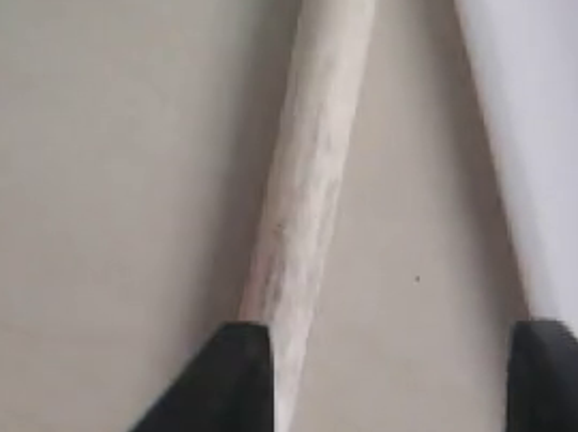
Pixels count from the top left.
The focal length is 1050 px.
Depth comparison between the spot at x=116, y=199 and the spot at x=185, y=398: which is farther?
A: the spot at x=116, y=199
B: the spot at x=185, y=398
A
Guess how far the spot at x=568, y=157 is from the lens.
A: 8 in
B: 5 in
A
How far away from the viewer does the spot at x=78, y=313 sit?
A: 18 in
B: 8 in
C: 87 in
D: 40 in
B
